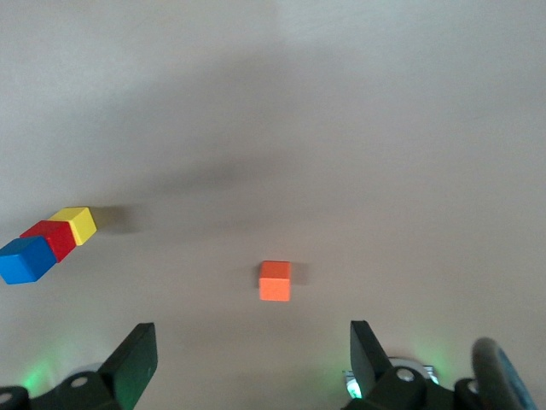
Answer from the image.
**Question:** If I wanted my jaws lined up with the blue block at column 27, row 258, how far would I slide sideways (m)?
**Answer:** Best guess: 0.333 m left.

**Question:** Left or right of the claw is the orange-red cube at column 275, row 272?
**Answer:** Right, judging by the image.

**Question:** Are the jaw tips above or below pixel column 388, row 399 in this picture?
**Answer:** The jaw tips appear above pixel column 388, row 399 in the picture.

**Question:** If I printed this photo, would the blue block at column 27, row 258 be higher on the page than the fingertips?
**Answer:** Yes.

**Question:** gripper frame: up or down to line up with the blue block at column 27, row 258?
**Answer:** It's down in the gripper's frame.

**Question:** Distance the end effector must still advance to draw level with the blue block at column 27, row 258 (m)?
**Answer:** 0.294 m or so.

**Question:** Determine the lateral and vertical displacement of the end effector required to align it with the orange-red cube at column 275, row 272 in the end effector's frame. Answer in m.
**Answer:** Shift 0.016 m right and 0.103 m down.

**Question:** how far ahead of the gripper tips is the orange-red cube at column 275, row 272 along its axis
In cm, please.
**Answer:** Around 40.1 cm to go.

